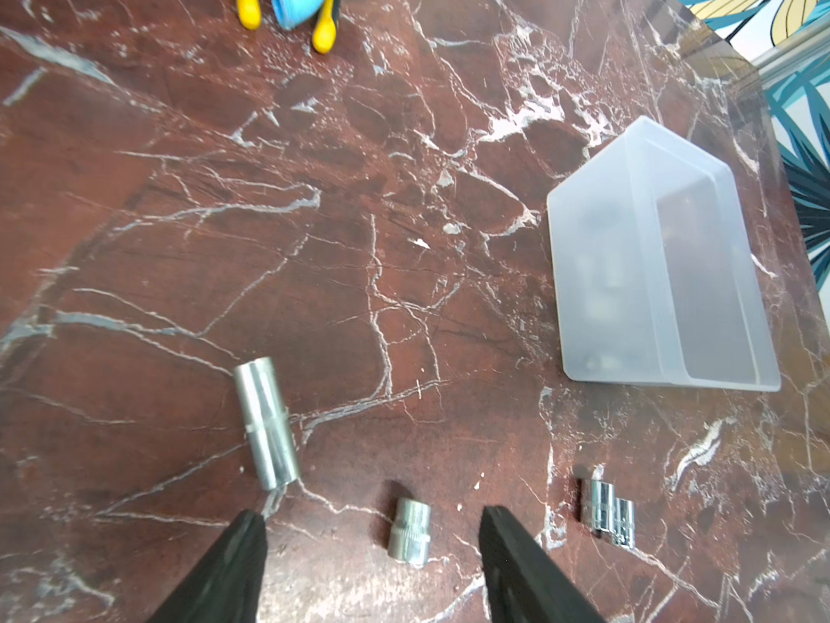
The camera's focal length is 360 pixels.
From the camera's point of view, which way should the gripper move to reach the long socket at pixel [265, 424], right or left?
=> left
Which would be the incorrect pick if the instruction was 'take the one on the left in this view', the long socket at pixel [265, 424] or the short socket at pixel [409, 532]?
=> the short socket
